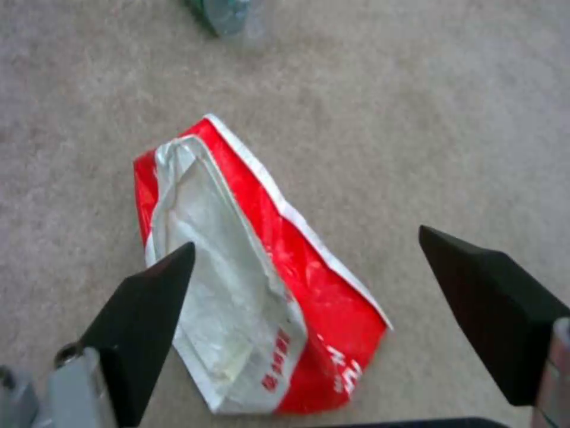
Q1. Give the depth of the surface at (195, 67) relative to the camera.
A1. Approx. 23 centimeters.

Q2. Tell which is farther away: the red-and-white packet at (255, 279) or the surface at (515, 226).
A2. The surface at (515, 226).

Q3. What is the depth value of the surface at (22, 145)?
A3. Approx. 17 centimeters.

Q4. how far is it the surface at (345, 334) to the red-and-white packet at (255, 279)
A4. Approx. 6 centimeters.

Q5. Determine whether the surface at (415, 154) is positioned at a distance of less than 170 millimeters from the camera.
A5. Nope.

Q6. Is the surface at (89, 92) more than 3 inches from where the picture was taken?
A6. Yep.

